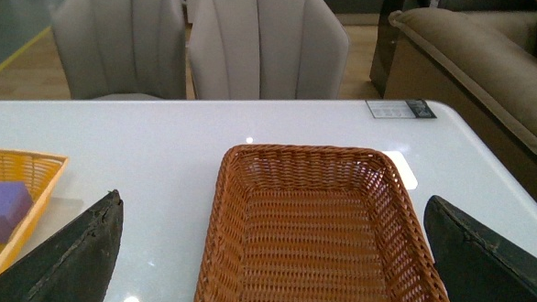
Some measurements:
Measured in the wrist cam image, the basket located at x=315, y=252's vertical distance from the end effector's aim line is 31.7 cm down.
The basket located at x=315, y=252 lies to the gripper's right.
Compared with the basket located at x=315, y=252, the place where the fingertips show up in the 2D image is higher.
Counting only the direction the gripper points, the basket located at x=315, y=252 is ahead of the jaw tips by 25.4 cm.
